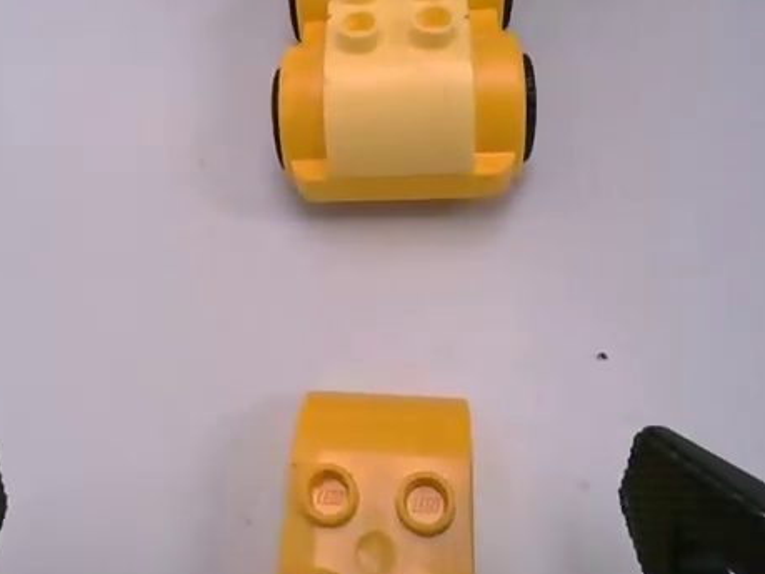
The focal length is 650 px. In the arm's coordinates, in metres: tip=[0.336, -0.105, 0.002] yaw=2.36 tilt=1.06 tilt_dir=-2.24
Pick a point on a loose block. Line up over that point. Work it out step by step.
Loose block: at (375, 494)
Spot straight below the gripper: (332, 490)
Gap right in the picture ≈ 0.006 m
Gap up in the picture ≈ -0.001 m
Picture right, in the arm's axes = (cos(yaw), sin(yaw)) = (cos(2.36), sin(2.36)) = (-0.710, 0.704)
Picture up, in the arm's axes = (-sin(yaw), cos(yaw)) = (-0.704, -0.710)
Move = gap right × picture right + gap up × picture up = 0.006 × (-0.710, 0.704) + (-0.001) × (-0.704, -0.710) = (-0.004, 0.005) m
New position = tip + move = (0.336, -0.105) + (-0.004, 0.005) = (0.332, -0.100) m
Distance to move = √((-0.004)² + 0.005²) = 0.006 m
Lined up to begin with (within 0.02 m)? 0.006 < 0.02, so yes
